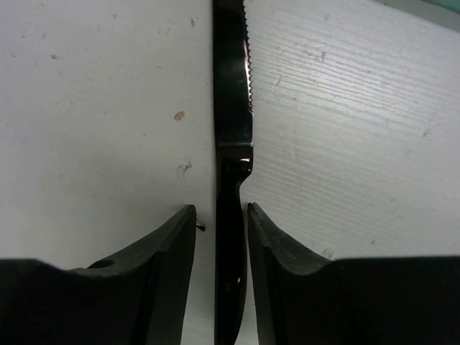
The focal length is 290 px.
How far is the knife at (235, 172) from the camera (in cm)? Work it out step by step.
Real span ~ 1.8 cm
Edges: (216, 172), (251, 172)
Apparent span = 251 - 216 = 35 px
Distance = focal length * real span / apparent span = 290 * 1.8 / 35 = 14.9 cm
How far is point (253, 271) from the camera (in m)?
0.121
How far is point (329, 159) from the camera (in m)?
0.149
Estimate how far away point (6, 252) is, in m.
0.156
